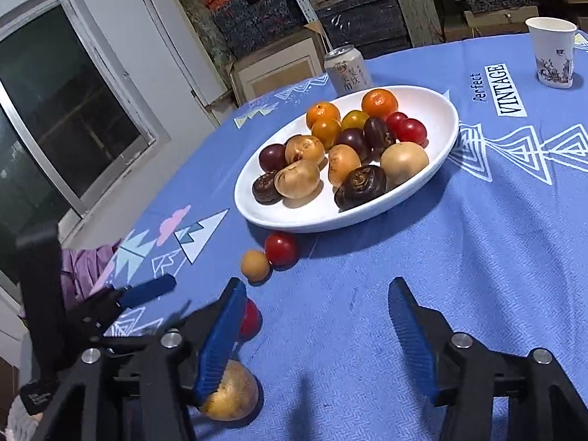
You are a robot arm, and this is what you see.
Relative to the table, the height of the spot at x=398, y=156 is 0.04 m.
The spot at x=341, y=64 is 0.07 m above the table.
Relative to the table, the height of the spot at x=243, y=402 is 0.02 m.
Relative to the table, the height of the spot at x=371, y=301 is 0.00 m.
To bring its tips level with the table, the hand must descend 0.07 m.
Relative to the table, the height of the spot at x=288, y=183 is 0.04 m.
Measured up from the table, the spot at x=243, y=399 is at 0.02 m.
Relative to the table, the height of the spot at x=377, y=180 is 0.03 m.
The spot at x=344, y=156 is 0.04 m above the table.
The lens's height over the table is 0.18 m.
